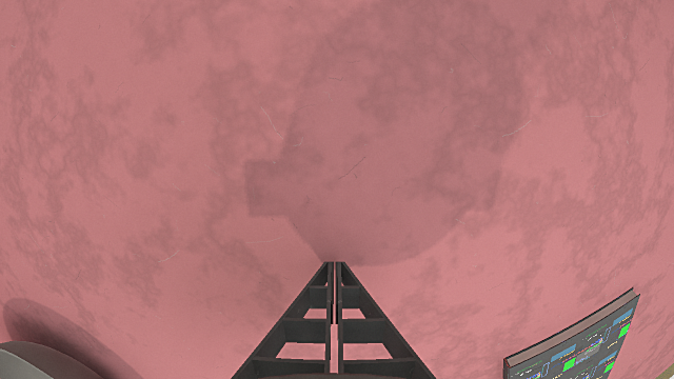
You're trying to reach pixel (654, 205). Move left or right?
Right.
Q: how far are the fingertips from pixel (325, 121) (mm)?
About 67 millimeters.
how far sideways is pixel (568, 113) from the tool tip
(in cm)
Right: 11.0 centimeters.
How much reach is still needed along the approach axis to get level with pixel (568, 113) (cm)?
About 0.9 centimeters.
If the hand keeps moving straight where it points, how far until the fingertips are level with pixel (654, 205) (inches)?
About 0.5 inches.
